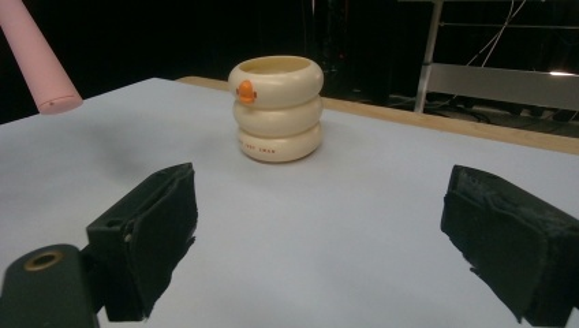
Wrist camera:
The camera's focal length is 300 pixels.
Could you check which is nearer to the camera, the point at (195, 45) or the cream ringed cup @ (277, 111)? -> cream ringed cup @ (277, 111)
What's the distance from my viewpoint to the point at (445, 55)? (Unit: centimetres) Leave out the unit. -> 171.9
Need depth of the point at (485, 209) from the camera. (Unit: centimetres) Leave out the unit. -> 7.5
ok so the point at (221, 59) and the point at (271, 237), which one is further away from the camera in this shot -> point at (221, 59)
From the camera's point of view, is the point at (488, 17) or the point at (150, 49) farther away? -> point at (488, 17)
